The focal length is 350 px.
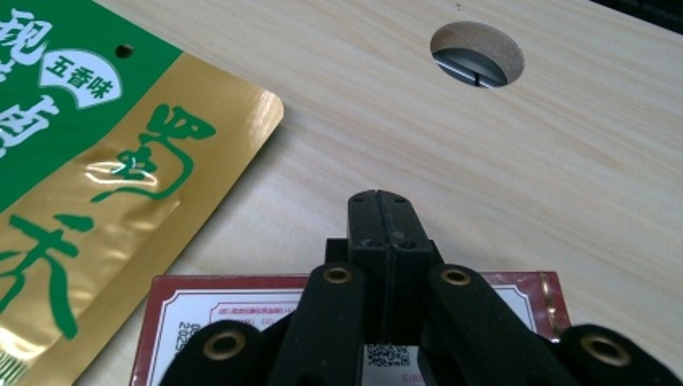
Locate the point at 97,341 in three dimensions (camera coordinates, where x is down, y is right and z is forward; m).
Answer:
(0.046, -0.075, 0.107)

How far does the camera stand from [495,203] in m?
0.143

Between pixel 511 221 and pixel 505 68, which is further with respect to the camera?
pixel 505 68

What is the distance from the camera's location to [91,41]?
0.512ft

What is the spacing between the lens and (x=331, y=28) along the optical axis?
0.185 meters

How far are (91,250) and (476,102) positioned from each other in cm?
17.0

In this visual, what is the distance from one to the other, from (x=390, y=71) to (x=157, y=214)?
4.84 inches

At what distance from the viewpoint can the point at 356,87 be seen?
0.548ft

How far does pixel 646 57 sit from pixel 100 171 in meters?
0.271

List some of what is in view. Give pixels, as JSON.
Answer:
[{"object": "small red-bordered white packet", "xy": [516, 298]}]

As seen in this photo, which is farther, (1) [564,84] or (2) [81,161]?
(1) [564,84]

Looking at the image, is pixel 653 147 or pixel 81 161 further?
pixel 653 147

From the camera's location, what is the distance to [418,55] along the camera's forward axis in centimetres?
17.9

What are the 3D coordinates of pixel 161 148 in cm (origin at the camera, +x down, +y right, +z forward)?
(-1.7, -7.1, 13.8)

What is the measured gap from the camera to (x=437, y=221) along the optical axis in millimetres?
137

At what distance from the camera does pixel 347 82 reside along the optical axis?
0.550ft

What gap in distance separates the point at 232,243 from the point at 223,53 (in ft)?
0.326

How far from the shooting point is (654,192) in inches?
5.89
